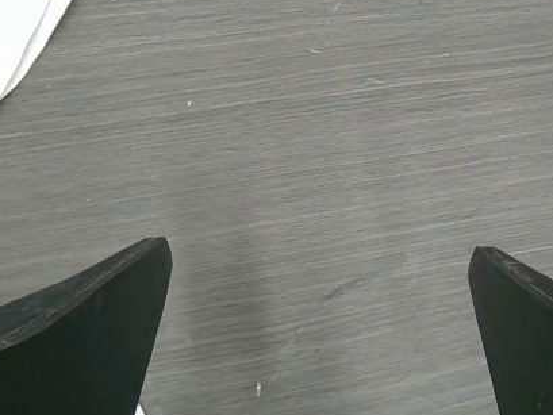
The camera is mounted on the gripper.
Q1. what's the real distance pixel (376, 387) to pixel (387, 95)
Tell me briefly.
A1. My estimate is 0.201m.

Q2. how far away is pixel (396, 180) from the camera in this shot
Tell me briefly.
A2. It's 0.364m away.

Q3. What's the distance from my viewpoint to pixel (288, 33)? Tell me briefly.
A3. Somewhere near 0.376m.

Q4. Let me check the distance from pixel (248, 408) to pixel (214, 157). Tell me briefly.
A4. My estimate is 0.164m.

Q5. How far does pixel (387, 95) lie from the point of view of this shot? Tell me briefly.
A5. Close to 0.373m.

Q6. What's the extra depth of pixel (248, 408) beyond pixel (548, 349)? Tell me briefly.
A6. That's about 0.244m.

